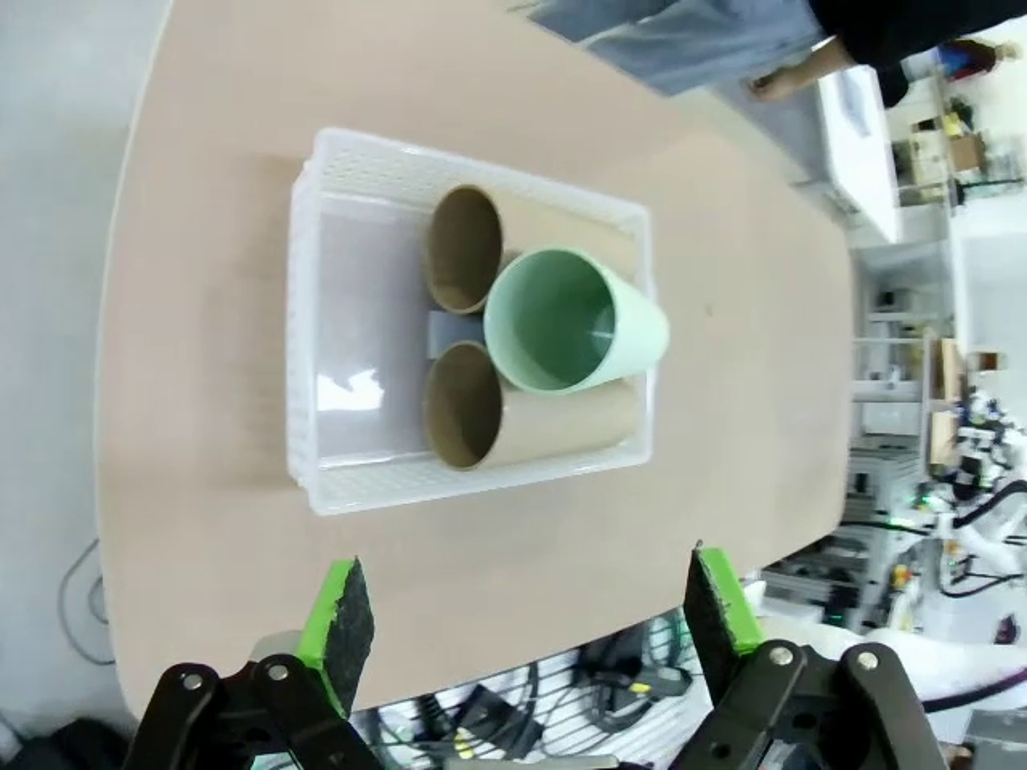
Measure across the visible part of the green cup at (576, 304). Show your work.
True size ~ 8.3 cm
Endpoints: (576, 249), (576, 392)
Size in pixels = 392 - 249 = 143 px
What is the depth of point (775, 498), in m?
0.792
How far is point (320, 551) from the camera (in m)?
0.367
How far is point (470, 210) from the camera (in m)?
0.397
